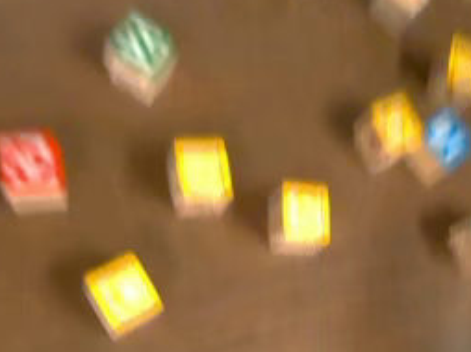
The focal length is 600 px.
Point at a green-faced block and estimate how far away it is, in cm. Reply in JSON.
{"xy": [141, 39], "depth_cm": 37.3}
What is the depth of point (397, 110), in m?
0.42
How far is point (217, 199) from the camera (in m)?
0.37
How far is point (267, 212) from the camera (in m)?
0.40
